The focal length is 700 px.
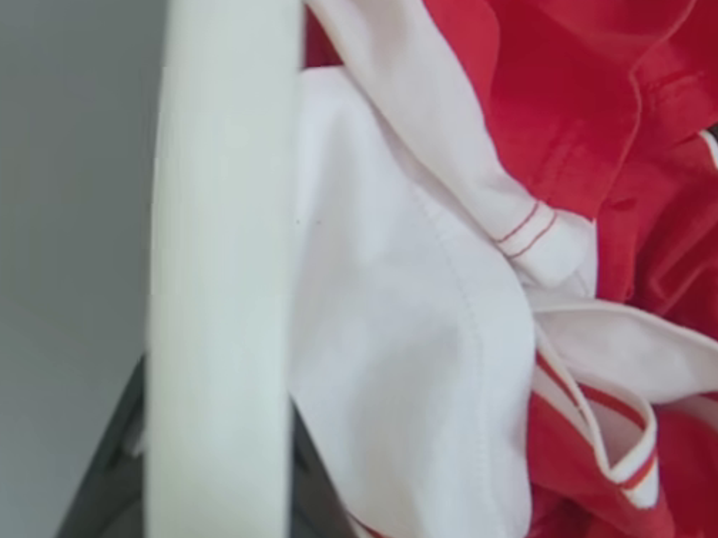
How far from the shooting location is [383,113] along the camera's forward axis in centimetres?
15.8

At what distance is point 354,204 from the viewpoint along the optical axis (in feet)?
0.51

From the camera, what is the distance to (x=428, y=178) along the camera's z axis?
0.16 meters

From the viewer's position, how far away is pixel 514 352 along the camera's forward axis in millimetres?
161

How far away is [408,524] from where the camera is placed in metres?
0.15

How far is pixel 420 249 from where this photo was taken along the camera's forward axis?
15.7 centimetres

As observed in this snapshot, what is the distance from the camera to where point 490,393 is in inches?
6.16

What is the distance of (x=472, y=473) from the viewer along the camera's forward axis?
0.15 m

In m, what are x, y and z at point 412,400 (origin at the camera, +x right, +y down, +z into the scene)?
(0.011, 0.028, 0.151)

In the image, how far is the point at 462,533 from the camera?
6.08 inches
